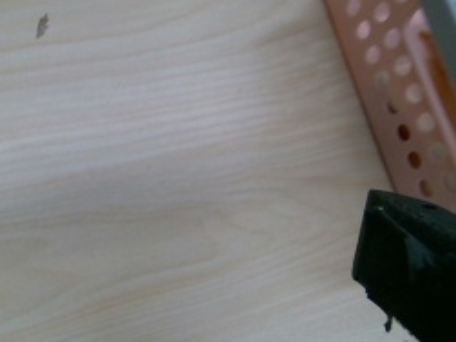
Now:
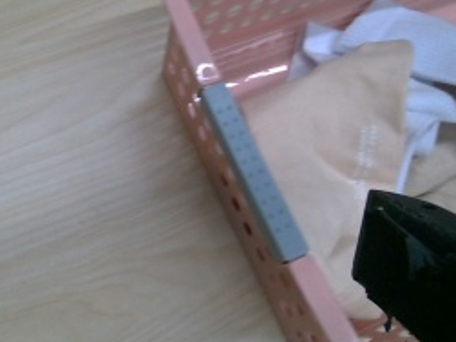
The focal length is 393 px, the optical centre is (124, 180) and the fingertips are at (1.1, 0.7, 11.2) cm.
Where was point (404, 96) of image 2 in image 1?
out of view
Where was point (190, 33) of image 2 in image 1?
out of view
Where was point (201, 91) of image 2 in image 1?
out of view
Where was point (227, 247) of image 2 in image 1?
[373, 182]
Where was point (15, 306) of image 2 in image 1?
[150, 207]
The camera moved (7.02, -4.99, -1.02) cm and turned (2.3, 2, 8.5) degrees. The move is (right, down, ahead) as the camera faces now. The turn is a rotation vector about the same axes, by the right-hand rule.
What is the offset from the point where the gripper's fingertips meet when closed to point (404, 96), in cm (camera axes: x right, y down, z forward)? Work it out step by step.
In image 1: out of view, so can't triangulate
Estimated depth ≈ 19.5 cm
Right of the camera = (x - centre x) * depth / focal length = (404 - 124) * 19.5 / 393 = 13.9 cm
Down from the camera = (y - centre y) * depth / focal length = (96 - 180) * 19.5 / 393 = -4.2 cm
From the fingertips = (right, down, depth) - fingertips = (13.9, -4.2, 19.5) - (1.1, 0.7, 11.2) = (12.8, -4.9, 8.3) cm
Is that point where the fingertips would close? no
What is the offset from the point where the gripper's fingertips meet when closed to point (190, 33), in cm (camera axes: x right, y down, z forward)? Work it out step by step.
In image 1: out of view, so can't triangulate
Estimated depth ≈ 17.2 cm
Right of the camera = (x - centre x) * depth / focal length = (190 - 124) * 17.2 / 393 = 2.9 cm
Down from the camera = (y - centre y) * depth / focal length = (33 - 180) * 17.2 / 393 = -6.4 cm
From the fingertips = (right, down, depth) - fingertips = (2.9, -6.4, 17.2) - (1.1, 0.7, 11.2) = (1.8, -7.1, 6.0) cm
Is that point where the fingertips would close? no
